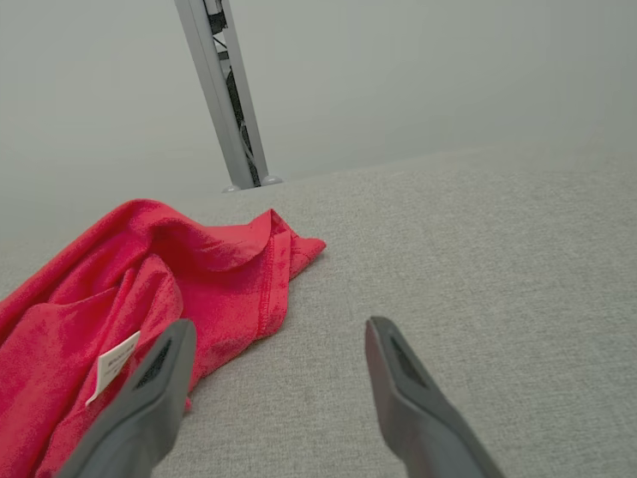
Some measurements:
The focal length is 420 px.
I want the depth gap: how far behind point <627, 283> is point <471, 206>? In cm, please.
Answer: 8.6 cm.
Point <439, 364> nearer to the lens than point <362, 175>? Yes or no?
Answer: Yes.
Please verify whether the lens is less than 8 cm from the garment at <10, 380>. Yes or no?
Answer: No.
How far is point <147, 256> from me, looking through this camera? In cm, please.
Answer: 22.0 cm.
